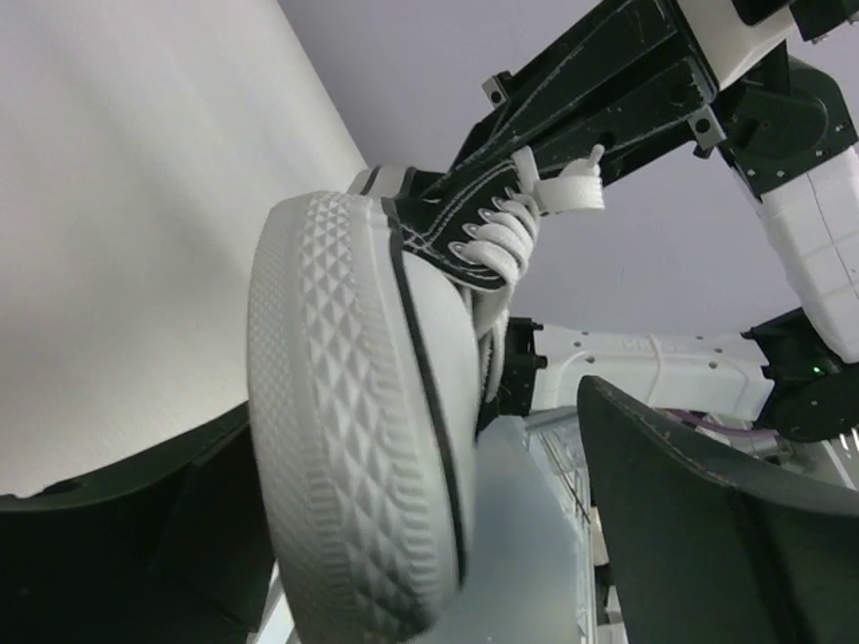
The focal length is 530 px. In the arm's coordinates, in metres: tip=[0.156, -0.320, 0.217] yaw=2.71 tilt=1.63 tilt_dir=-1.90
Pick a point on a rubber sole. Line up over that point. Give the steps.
Rubber sole: pixel (350, 430)
Spot straight below the gripper: (41, 545)
Offset right in the image ≈ -0.050 m (measured parallel to the ground, though from here the point appears right of the landing spot)
Offset up in the image ≈ -0.051 m (measured parallel to the ground, though from here the point appears above the landing spot)
Image right, in the arm's axes = (cos(yaw), sin(yaw)) = (cos(2.71), sin(2.71)) = (-0.908, 0.418)
Image up, in the arm's axes = (-sin(yaw), cos(yaw)) = (-0.418, -0.908)
Move = offset right * image right + offset up * image up = -0.050 * (-0.908, 0.418) + (-0.051) * (-0.418, -0.908) = (0.067, 0.025) m
New position = tip + move = (0.156, -0.320) + (0.067, 0.025) = (0.223, -0.295) m
Length of the move = sqrt(0.067^2 + 0.025^2) = 0.072 m
Lined up before moving (within 0.02 m)? 0.072 >= 0.02, so no
